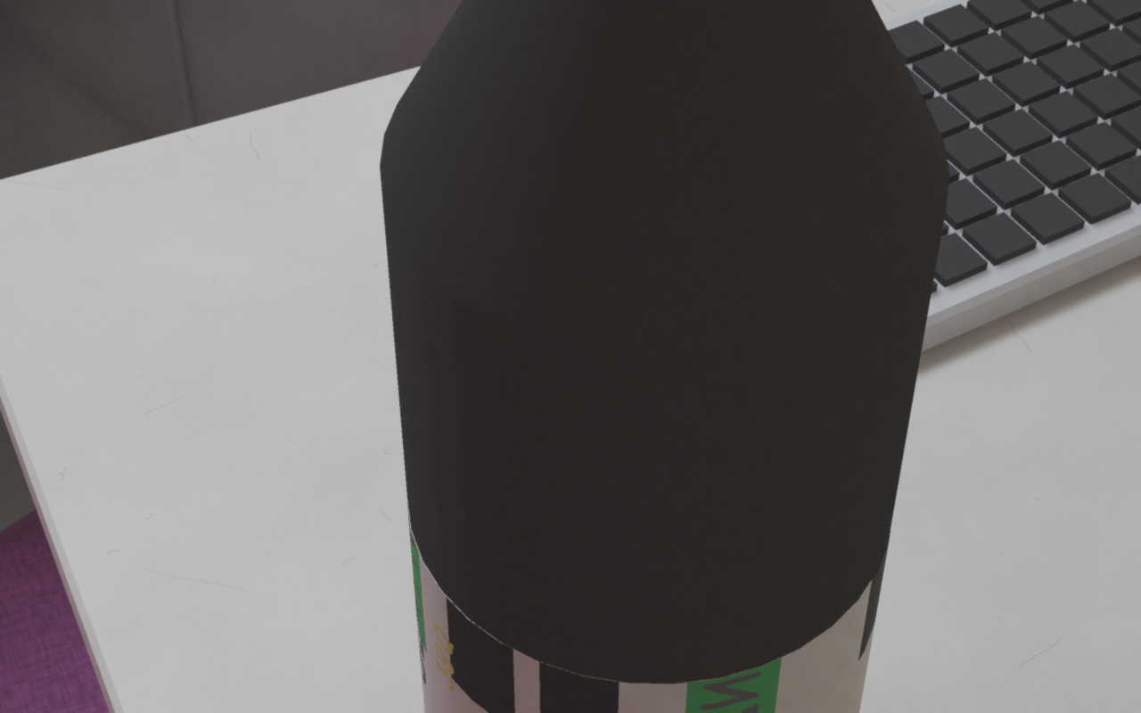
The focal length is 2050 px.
**Question:** What is the distance between the camera and the surface at (788, 333) in m? Answer in JSON.
**Answer:** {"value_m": 0.288}

**Question:** depth from camera for the surface at (525, 38)
(Unit: m) Answer in JSON.
**Answer:** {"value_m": 0.282}

**Question:** So which is further, the surface at (659, 264) or the surface at (1060, 255)? Answer in JSON.
**Answer:** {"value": "surface at (1060, 255)"}

**Question:** What is the distance between the camera and the surface at (830, 272) in m? Answer in JSON.
**Answer:** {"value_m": 0.289}

**Question:** At what distance from the camera does the surface at (621, 86) appear in m? Answer in JSON.
**Answer:** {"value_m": 0.276}

**Question:** Roughly how far is the surface at (1060, 255) from the surface at (525, 38) in the actual scene in m? Answer in JSON.
**Answer:** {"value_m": 0.378}

**Question:** From this vantage point, how far off is the surface at (626, 215) in m? Answer in JSON.
**Answer:** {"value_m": 0.281}

